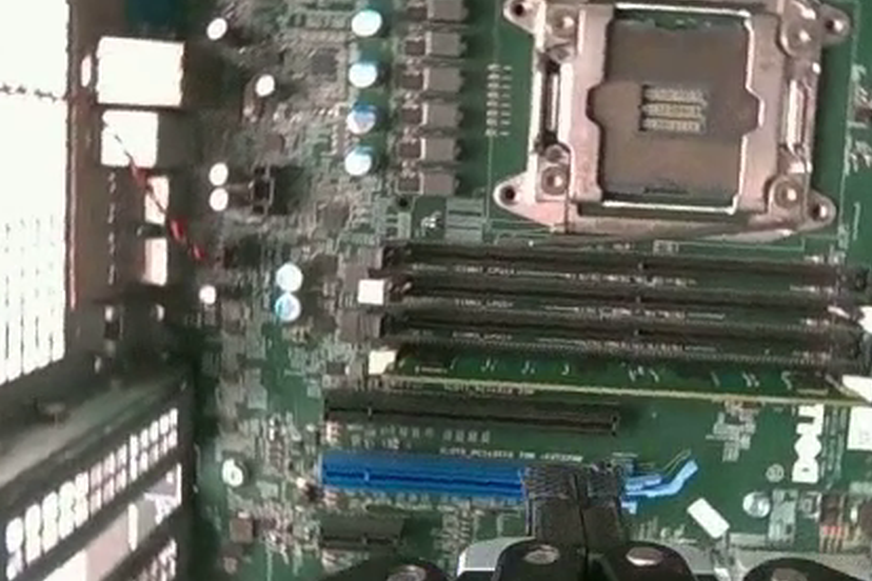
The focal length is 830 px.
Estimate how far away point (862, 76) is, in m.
0.250
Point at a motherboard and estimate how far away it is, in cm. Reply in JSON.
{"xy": [626, 152], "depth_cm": 25.0}
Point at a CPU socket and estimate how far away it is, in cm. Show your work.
Position in the image: (677, 89)
Edge pixels: (533, 103), (813, 115)
Span in pixels = sqrt((813 - 533)^2 + (115 - 103)^2) = 280 px
Physical span ≈ 8.4 cm
Depth = focal length * physical span / span in pixels = 830 * 8.4 / 280 = 24.9 cm
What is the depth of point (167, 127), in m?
0.234
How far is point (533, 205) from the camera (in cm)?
25.3
